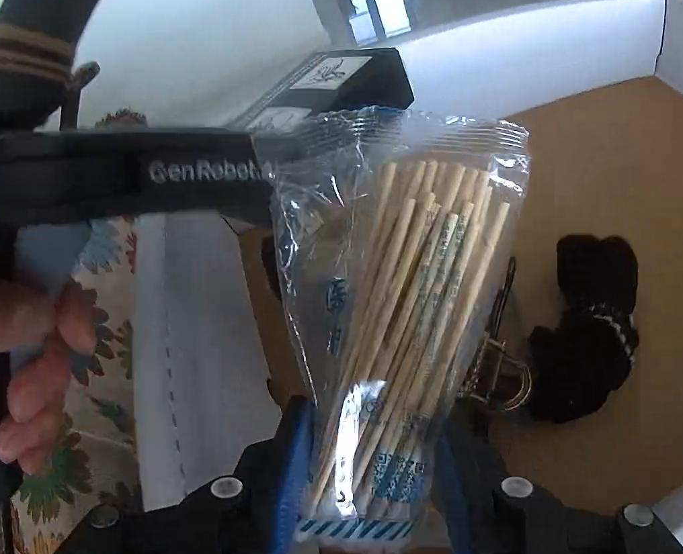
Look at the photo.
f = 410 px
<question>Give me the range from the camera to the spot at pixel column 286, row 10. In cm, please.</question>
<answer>193.0 cm.</answer>
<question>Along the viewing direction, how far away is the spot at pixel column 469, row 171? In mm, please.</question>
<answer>107 mm.</answer>
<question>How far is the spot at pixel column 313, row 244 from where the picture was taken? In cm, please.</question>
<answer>11.5 cm.</answer>
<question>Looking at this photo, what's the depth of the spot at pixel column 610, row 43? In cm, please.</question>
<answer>26.7 cm.</answer>
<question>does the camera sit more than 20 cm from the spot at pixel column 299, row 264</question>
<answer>No.</answer>
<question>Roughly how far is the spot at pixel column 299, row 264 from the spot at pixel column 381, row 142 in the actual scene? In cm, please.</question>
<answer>4.3 cm.</answer>
